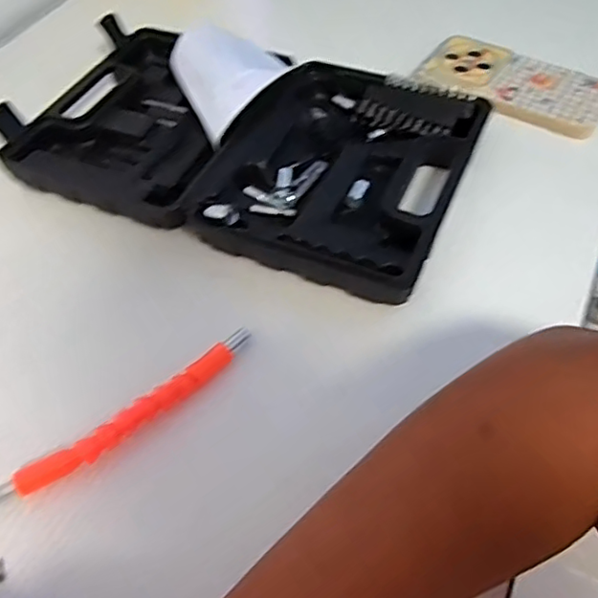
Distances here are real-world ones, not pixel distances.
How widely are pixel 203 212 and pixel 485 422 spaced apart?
0.259m

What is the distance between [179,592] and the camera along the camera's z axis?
291 millimetres

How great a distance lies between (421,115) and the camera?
47.7cm

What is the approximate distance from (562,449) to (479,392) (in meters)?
0.038

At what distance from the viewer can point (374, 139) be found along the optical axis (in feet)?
1.605

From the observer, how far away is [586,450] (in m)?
0.236

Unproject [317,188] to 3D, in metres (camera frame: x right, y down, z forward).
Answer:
(0.014, -0.084, 0.451)

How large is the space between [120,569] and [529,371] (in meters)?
0.218

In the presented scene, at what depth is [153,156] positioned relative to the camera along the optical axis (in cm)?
48.9

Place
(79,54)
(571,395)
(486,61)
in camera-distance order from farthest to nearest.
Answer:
(79,54)
(486,61)
(571,395)

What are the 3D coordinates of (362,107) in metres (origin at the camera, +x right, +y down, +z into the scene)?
(0.051, -0.156, 0.489)

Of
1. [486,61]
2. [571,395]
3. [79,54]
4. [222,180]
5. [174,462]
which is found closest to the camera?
[571,395]

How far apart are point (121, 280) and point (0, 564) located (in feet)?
0.784

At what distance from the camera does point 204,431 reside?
33.9 centimetres

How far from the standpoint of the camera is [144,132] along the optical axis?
50.1 centimetres

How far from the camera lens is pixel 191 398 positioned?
349 mm

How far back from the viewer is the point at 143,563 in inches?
11.78

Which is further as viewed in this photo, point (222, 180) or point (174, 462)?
point (222, 180)

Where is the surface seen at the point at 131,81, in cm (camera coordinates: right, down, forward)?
(-14.8, -19.2, 52.9)

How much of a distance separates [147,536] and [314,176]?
0.923ft

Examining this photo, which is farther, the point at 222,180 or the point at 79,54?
the point at 79,54

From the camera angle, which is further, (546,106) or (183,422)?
(546,106)

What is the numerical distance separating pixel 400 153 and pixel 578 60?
15.91 inches
